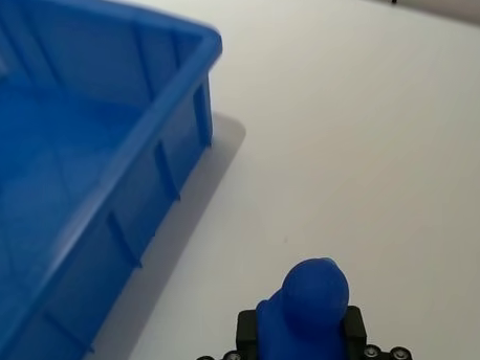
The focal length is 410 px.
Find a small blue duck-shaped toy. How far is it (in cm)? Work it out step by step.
Position in the image: (302, 344)
Edges: (258, 334), (341, 334)
Apparent size = 341 − 258 = 83 px
Actual size ≈ 3.2 cm
Depth = focal length × actual size / apparent size = 410 × 3.2 / 83 = 15.8 cm
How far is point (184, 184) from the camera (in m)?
0.261
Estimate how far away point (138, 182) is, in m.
0.196
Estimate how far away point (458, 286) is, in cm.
23.7
